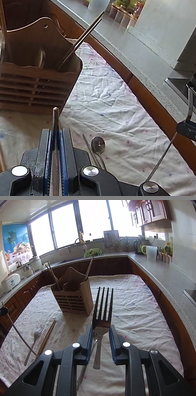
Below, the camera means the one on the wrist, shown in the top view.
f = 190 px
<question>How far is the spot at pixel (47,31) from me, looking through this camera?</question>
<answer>13.4in</answer>
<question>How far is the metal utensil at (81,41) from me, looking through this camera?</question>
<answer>14.7in</answer>
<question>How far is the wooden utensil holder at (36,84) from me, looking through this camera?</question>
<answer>13.3in</answer>
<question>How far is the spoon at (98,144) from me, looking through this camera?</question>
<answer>15.4in</answer>
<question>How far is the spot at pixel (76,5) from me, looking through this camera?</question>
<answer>45.0in</answer>
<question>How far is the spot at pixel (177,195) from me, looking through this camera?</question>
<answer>15.2in</answer>
